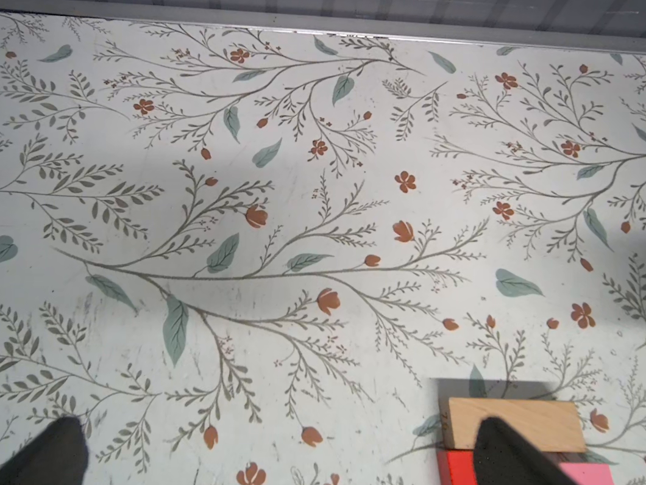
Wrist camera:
Is the pink block at (x=592, y=475) currently positioned right of the claw?
Yes.

The gripper should steer clear of the pink block at (x=592, y=475). Does that mean moving down or up in the image?
Up.

